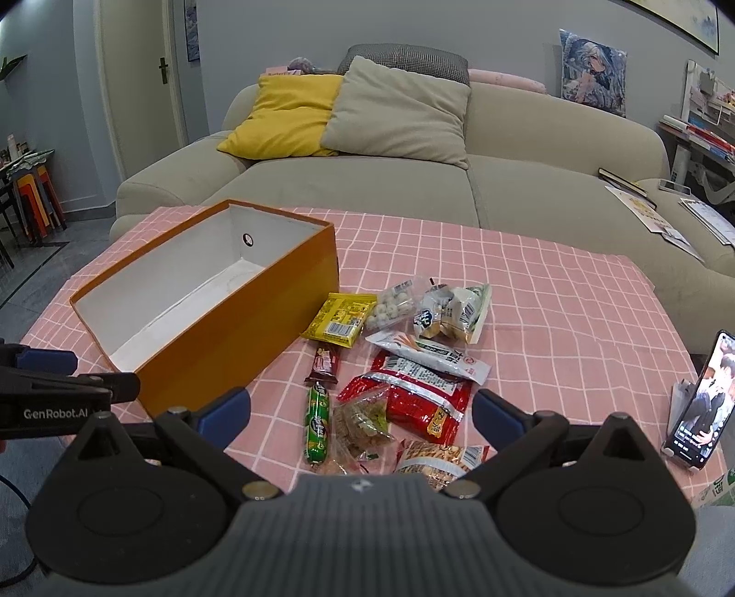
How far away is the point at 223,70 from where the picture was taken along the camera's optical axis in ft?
4.048

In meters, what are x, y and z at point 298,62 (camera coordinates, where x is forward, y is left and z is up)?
(1.135, 0.268, 1.029)

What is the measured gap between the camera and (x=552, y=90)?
1063 mm

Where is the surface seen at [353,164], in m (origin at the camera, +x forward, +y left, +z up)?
(0.895, 0.029, 0.406)

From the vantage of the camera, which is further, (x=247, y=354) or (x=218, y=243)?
(x=218, y=243)

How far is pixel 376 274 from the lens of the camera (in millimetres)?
510

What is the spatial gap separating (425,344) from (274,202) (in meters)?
0.541

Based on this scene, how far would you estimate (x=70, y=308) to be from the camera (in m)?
0.460

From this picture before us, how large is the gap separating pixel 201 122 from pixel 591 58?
2733 mm

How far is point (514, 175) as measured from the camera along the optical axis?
88.0 cm

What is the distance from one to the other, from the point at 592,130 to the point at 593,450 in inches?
56.82

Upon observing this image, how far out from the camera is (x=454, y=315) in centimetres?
37.2

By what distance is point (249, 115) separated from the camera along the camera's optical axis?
104.1 cm

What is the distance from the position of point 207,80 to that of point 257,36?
34.2 cm

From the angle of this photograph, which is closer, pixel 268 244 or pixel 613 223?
pixel 268 244

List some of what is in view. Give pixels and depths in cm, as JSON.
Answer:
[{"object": "green sausage stick", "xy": [317, 422], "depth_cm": 30.5}, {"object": "worktop", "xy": [551, 294], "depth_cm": 47.0}, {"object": "red packet", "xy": [421, 399], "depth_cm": 31.8}]

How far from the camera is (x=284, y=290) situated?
0.361m

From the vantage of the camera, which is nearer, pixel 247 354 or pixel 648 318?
pixel 247 354
